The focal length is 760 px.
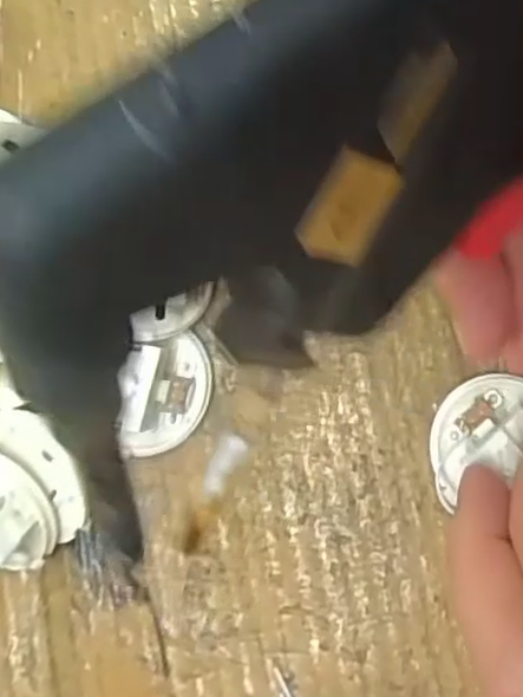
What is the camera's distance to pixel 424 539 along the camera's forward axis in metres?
0.225

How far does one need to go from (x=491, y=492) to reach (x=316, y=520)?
56 millimetres

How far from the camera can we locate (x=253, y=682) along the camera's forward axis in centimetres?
23.3

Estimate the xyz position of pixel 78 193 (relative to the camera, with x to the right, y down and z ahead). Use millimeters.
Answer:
(-23, -20, 97)

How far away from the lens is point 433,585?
0.224 m

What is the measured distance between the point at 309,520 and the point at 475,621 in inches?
2.74

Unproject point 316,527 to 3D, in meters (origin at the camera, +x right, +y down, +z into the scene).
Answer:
(0.017, 0.048, 0.230)

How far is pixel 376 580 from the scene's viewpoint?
0.228 m

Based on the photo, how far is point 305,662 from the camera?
23.1cm

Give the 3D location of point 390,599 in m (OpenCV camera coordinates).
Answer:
(0.037, 0.066, 0.227)

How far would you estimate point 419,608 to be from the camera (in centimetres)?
22.5

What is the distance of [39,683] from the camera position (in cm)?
24.1

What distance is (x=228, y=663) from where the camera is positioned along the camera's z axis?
234mm

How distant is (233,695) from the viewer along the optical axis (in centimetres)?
23.3
